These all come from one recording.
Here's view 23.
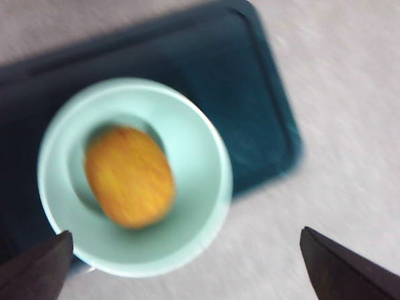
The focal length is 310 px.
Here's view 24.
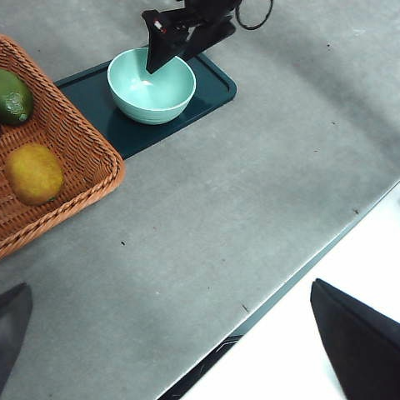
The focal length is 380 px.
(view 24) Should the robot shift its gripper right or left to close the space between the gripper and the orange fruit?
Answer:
left
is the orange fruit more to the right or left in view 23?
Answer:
left
